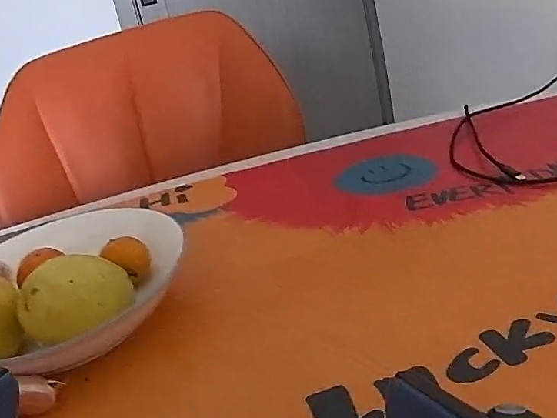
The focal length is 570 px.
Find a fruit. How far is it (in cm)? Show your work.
Pixel: (69, 296)
Opposite edges: (20, 320), (122, 269)
Size in the image = √((122 - 20)² + (320 - 269)²) = 114 px
Physical size ≈ 6.9 cm
Depth = focal length · physical size / size in the image = 570 · 6.9 / 114 = 34.5 cm
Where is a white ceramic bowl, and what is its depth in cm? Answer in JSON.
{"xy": [82, 233], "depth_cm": 46.9}
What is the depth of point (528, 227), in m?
0.358
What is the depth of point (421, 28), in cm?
154.6
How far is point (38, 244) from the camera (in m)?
0.471
